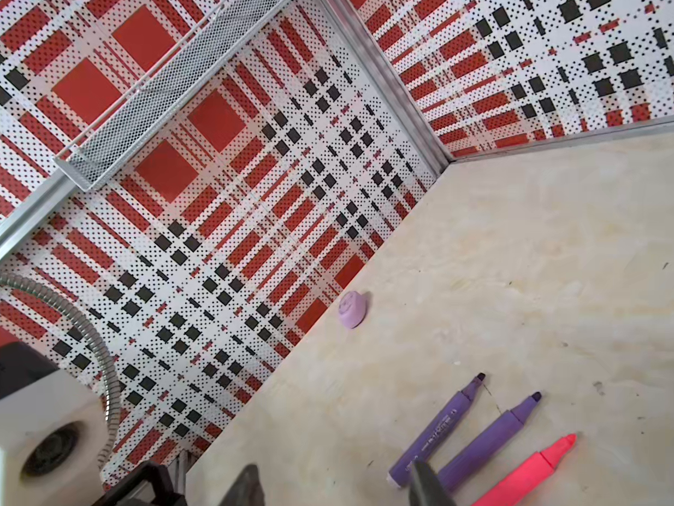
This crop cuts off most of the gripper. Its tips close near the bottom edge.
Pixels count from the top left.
Question: Lateral shift needed to align the end effector with the pink-red marker seen at (535, 470) (inches)? Tell me briefly.
Answer: For the pink-red marker seen at (535, 470): 5.3 inches right.

Question: depth from camera for the purple marker seen at (444, 422)
(in inches) Answer in a sentence.
Answer: Its depth is about 12.9 inches.

Question: What side-to-side motion aligns the claw with the purple marker seen at (444, 422) (inches)? Tell me briefly.
Answer: Estimate: 3.7 inches right.

Question: Please tell me the depth of the pink-red marker seen at (535, 470) as seen from the camera. (in inches) Tell me briefly.
Answer: Maybe 9.9 inches.

